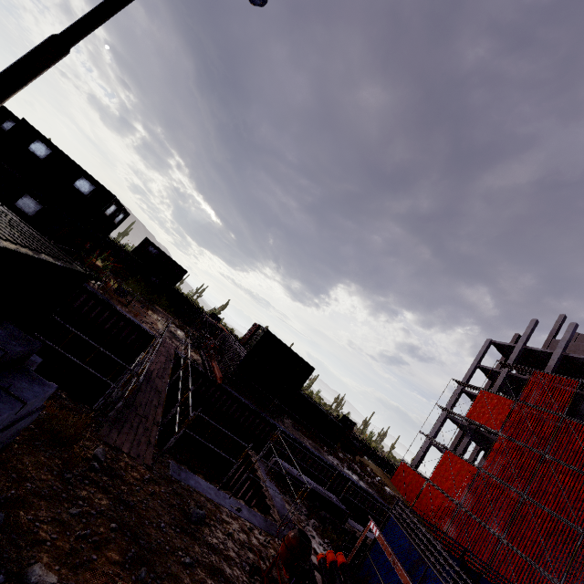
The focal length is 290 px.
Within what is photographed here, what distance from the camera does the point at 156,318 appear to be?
82.6 ft

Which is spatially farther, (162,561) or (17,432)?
(162,561)

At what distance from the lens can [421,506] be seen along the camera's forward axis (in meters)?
30.4

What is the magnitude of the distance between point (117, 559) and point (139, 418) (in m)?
4.25

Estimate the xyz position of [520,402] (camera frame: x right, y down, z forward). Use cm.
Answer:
(2351, 1140, 3003)

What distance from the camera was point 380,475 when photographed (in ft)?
111

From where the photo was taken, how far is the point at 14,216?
5688 mm

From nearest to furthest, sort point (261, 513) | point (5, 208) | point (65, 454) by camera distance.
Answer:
point (65, 454), point (5, 208), point (261, 513)

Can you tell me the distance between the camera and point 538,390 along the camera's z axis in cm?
2959

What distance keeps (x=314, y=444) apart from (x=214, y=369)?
1091 centimetres

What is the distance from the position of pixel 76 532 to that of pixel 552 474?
3658 centimetres

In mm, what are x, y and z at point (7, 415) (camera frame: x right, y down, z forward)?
(-3470, 1509, 3564)

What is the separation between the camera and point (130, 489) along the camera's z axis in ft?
18.3

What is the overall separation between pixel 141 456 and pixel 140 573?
9.24 feet

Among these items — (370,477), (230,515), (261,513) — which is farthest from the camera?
(370,477)

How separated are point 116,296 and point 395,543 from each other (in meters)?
21.5

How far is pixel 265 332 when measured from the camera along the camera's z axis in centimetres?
2598

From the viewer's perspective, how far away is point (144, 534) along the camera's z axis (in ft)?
16.1

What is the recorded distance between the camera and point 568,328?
109 ft

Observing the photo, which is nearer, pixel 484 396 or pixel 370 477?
pixel 370 477

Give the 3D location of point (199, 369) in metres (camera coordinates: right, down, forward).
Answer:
(-6.17, 5.14, 19.45)

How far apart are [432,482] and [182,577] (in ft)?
115

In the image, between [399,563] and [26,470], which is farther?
[399,563]
